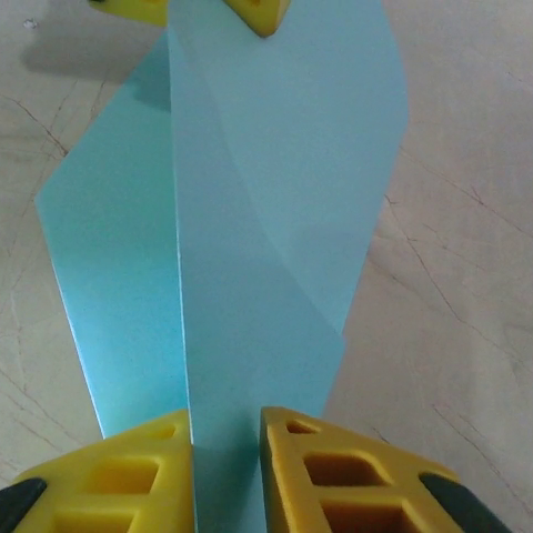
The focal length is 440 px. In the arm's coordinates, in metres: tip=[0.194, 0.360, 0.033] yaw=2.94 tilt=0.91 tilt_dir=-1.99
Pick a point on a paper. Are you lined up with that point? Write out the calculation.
Paper: at (108, 202)
Spot straight below the gripper: (231, 432)
Gap right in the picture: about -0.032 m
Gap up in the picture: about 0.063 m
Picture right, in the arm's axes = (cos(yaw), sin(yaw)) = (cos(2.94), sin(2.94)) = (-0.980, 0.200)
Picture up, in the arm's axes = (-sin(yaw), cos(yaw)) = (-0.200, -0.980)
Move = gap right * picture right + gap up * picture up = -0.032 * (-0.980, 0.200) + 0.063 * (-0.200, -0.980) = (0.019, -0.068) m
Target = tip + move = (0.194, 0.360) + (0.019, -0.068) = (0.213, 0.292) m
Length of the move = sqrt(0.019^2 + (-0.068)^2) = 0.071 m
Lined up (within 0.02 m)? 0.071 >= 0.02, so no
